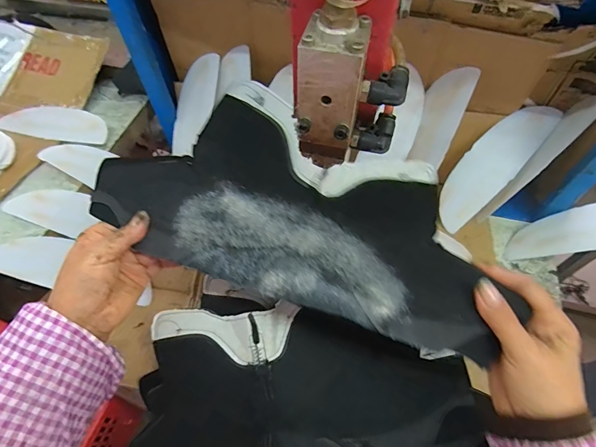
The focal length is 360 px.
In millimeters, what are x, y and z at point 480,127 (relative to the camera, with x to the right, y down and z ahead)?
(269, -141, 534)

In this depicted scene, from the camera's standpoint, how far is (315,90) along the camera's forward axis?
20.3 cm

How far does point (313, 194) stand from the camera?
360 mm

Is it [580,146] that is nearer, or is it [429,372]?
[429,372]

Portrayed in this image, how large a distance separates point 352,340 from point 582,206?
40.7 centimetres

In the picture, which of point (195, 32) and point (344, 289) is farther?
point (195, 32)

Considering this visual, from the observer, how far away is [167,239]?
1.127 ft

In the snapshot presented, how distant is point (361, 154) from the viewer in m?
0.41

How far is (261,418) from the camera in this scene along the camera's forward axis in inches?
15.17

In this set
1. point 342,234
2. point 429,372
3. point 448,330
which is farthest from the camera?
point 429,372

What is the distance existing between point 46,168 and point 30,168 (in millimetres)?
24

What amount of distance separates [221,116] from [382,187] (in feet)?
0.59

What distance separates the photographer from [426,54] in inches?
18.94

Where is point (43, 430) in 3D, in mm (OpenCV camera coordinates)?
(-197, 160, 280)

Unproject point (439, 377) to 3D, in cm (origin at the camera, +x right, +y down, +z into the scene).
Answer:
(15.0, 16.3, 38.2)

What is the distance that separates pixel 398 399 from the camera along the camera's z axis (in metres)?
0.38

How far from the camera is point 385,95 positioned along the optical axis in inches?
8.18

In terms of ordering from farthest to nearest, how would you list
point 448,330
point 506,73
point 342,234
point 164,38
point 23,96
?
point 23,96, point 164,38, point 506,73, point 342,234, point 448,330

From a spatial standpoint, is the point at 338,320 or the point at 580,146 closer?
the point at 338,320

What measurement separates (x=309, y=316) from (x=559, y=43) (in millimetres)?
436

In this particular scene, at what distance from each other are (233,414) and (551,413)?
0.30 m

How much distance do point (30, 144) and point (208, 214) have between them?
0.46 metres

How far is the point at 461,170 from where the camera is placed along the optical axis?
0.55 meters
